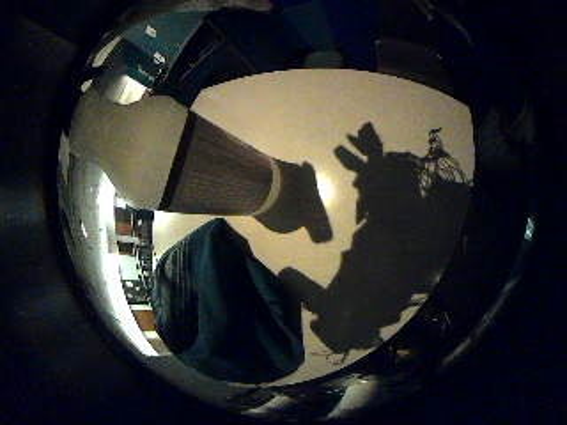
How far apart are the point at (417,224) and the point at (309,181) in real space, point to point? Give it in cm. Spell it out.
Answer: twelve centimetres
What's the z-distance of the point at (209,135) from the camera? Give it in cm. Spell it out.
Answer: seven centimetres
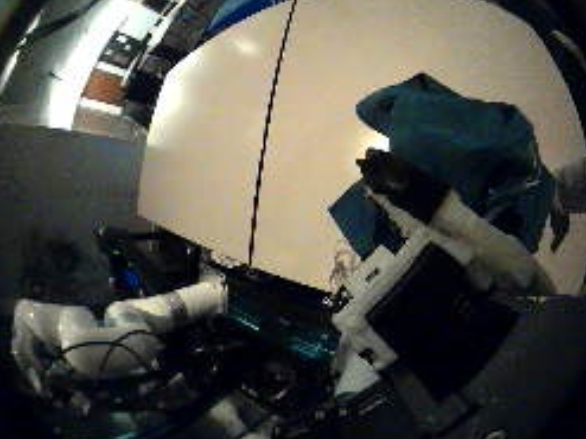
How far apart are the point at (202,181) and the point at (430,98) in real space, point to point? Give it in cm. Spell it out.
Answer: fifty-two centimetres
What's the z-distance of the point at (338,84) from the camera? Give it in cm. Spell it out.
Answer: twenty-nine centimetres
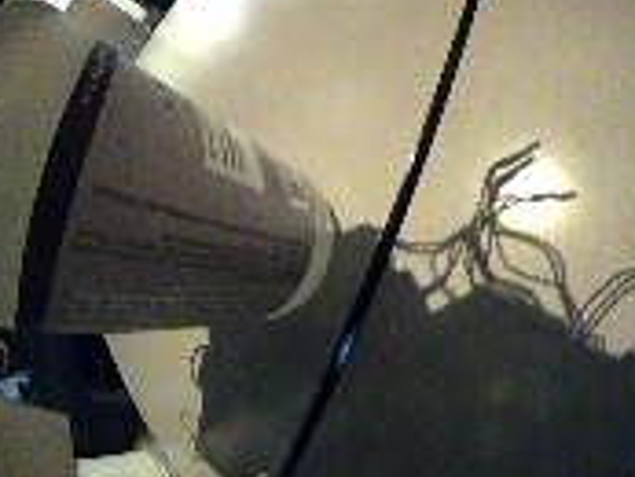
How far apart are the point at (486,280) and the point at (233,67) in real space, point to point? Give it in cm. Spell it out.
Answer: twenty-nine centimetres
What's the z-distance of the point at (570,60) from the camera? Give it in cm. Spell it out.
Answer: nine centimetres
